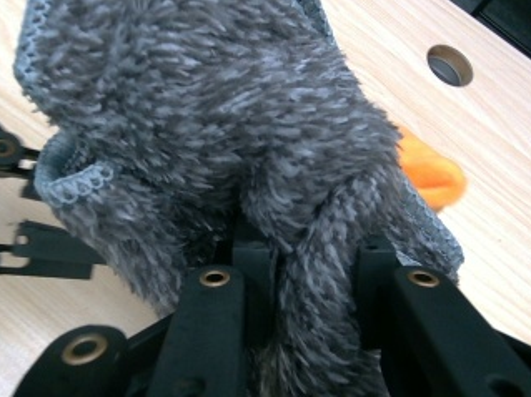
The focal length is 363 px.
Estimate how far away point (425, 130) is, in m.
0.309
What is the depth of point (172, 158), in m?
0.076
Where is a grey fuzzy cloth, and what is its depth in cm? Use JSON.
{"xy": [207, 123], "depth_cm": 7.2}
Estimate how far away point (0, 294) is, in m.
0.196
